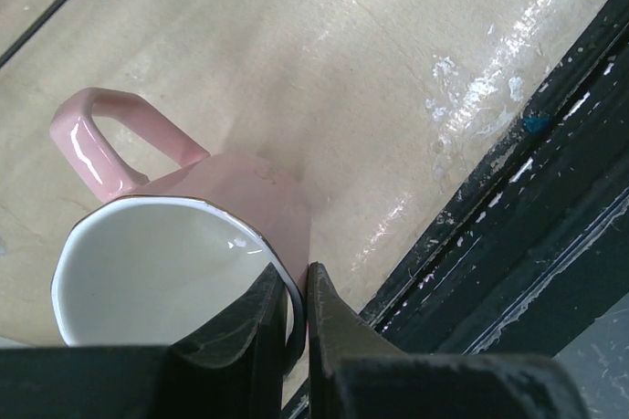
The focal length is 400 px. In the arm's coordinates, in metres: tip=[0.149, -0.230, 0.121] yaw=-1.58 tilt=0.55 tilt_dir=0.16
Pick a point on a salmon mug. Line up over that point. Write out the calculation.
Salmon mug: at (169, 251)
Going straight down, the gripper lands at: (322, 190)
Error right in the picture: about -0.058 m
Error up in the picture: about -0.004 m
Picture right, in the arm's axes = (cos(yaw), sin(yaw)) = (cos(-1.58), sin(-1.58)) = (-0.009, -1.000)
Picture up, in the arm's axes = (-sin(yaw), cos(yaw)) = (1.000, -0.009)
Move = error right * picture right + error up * picture up = -0.058 * (-0.009, -1.000) + (-0.004) * (1.000, -0.009) = (-0.003, 0.058) m
New position = tip + move = (0.149, -0.230) + (-0.003, 0.058) = (0.146, -0.172) m
Distance to move = sqrt((-0.003)^2 + 0.058^2) = 0.058 m
Lined up to begin with (within 0.02 m)? 0.058 >= 0.02, so no
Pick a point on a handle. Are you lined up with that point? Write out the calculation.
Handle: at (112, 179)
Going straight down, the gripper lands at: (322, 190)
Error right in the picture: about -0.058 m
Error up in the picture: about 0.036 m
Picture right, in the arm's axes = (cos(yaw), sin(yaw)) = (cos(-1.58), sin(-1.58)) = (-0.009, -1.000)
Picture up, in the arm's axes = (-sin(yaw), cos(yaw)) = (1.000, -0.009)
Move = error right * picture right + error up * picture up = -0.058 * (-0.009, -1.000) + 0.036 * (1.000, -0.009) = (0.037, 0.058) m
New position = tip + move = (0.149, -0.230) + (0.037, 0.058) = (0.186, -0.172) m
Distance to move = sqrt(0.037^2 + 0.058^2) = 0.069 m
Lined up (within 0.02 m)? 0.069 >= 0.02, so no
